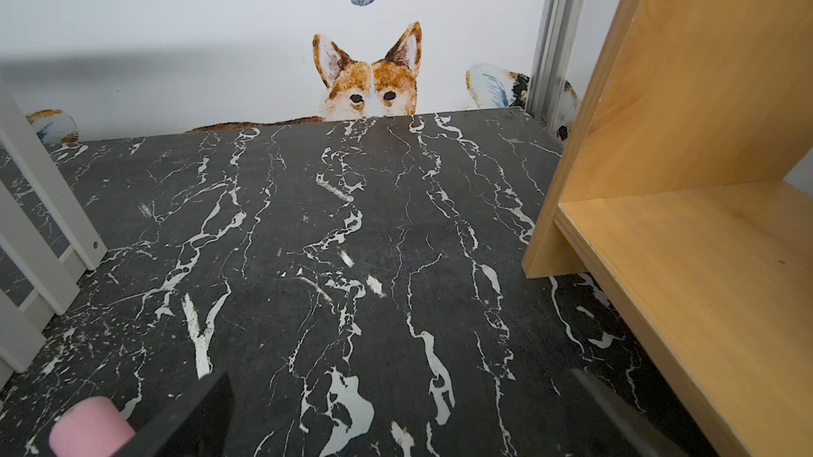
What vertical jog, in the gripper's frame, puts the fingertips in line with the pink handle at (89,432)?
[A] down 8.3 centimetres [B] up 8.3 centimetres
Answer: A
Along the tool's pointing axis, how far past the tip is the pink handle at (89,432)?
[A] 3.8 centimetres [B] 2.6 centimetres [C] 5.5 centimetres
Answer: A
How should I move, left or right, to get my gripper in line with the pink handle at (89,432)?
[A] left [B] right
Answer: A
